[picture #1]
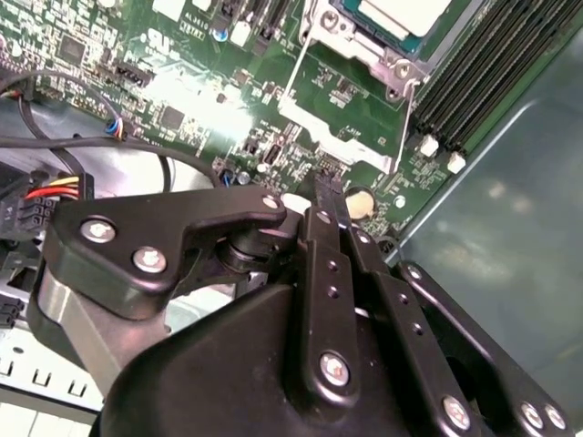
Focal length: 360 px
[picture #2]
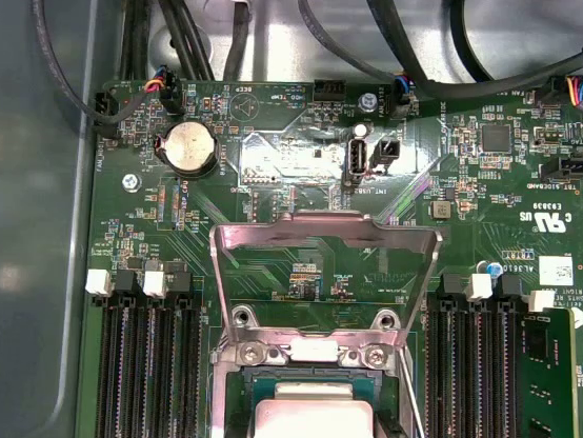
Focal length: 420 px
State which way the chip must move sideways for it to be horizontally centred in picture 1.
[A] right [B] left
[A]
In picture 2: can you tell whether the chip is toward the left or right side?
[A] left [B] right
[B]
